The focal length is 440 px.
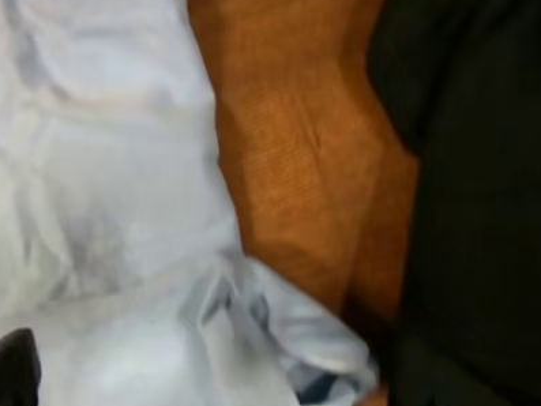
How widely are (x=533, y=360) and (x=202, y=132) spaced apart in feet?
0.473

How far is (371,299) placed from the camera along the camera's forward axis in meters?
0.173

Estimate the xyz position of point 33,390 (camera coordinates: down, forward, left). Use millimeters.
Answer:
(39, 88, 49)

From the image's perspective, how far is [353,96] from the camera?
178 mm

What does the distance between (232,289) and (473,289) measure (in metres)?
0.081

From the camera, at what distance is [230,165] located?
0.182 metres

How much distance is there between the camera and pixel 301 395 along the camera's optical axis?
160 mm

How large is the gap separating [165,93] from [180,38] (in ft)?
0.081

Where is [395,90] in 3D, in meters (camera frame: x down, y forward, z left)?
(-0.042, 0.167, -0.046)

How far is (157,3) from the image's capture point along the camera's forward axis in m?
0.189

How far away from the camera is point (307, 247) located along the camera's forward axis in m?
0.177

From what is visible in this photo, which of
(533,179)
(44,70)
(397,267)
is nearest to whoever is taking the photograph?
(533,179)

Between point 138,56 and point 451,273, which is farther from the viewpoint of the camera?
point 138,56

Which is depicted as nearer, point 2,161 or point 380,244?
point 380,244

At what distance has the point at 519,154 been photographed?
0.151 meters

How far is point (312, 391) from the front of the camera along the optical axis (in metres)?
0.161

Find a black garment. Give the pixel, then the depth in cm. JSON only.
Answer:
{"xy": [536, 180], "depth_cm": 15.1}

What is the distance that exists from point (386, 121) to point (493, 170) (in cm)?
4.2
